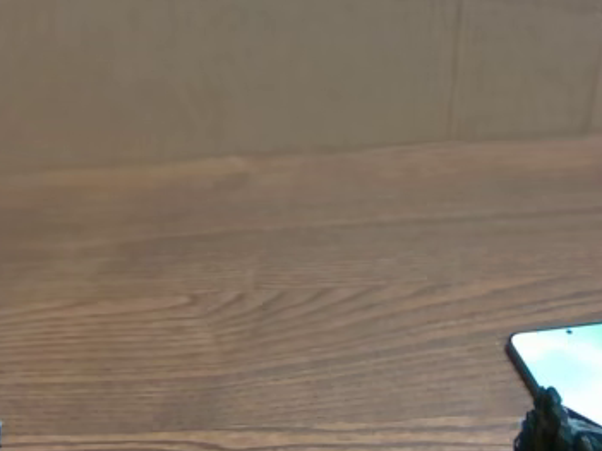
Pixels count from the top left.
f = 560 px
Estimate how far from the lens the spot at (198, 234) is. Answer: 19.0 in.
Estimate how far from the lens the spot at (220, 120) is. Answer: 23.9 in.
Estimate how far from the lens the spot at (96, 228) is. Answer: 19.8 in.
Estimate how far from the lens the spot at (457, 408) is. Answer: 12.0 in.
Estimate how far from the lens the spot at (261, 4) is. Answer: 21.7 in.
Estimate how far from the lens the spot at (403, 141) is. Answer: 24.5 in.
